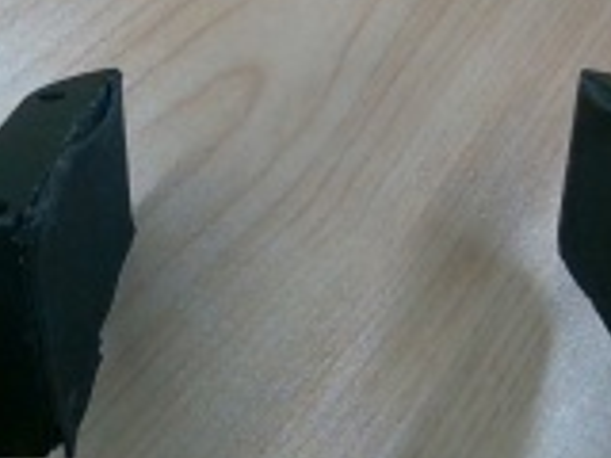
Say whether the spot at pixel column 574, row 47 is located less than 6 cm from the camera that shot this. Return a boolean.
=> False
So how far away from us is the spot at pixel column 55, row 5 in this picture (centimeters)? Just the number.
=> 11.8
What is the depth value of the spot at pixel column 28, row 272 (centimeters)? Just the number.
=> 6.3
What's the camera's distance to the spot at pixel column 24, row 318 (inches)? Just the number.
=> 2.5
